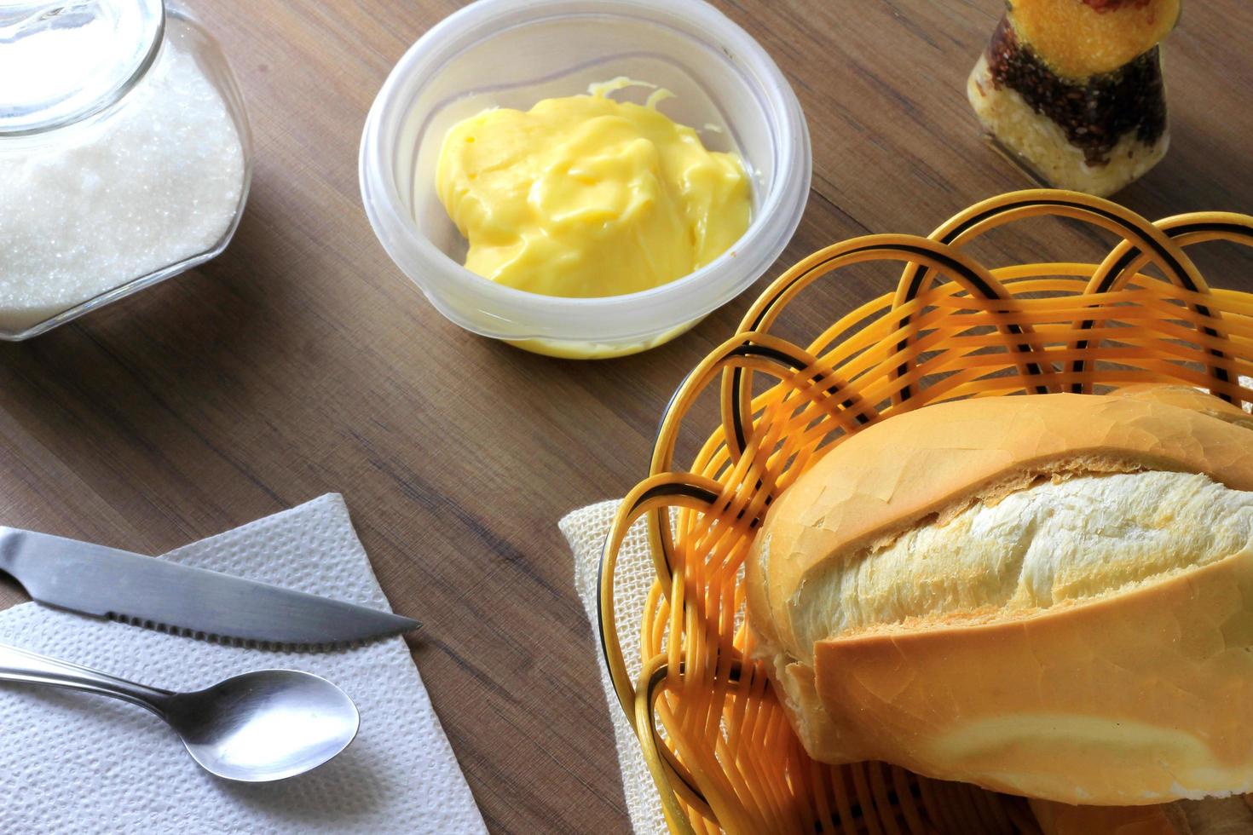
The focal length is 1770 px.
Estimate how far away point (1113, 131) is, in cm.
46.8
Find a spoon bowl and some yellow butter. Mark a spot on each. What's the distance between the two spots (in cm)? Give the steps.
Spoon bowl: at (264, 725), depth ≈ 42.9 cm
Yellow butter: at (589, 194), depth ≈ 46.5 cm
Gap in the image plane ≈ 15.4 cm
Depth gap = 46.5 - 42.9 = 3.6 cm
Distance = √(gap in the image plane² + depth gap²) = √(15.4² + 3.6²) = 15.8 cm
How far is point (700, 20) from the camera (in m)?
0.487
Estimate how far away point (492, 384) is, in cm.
47.5
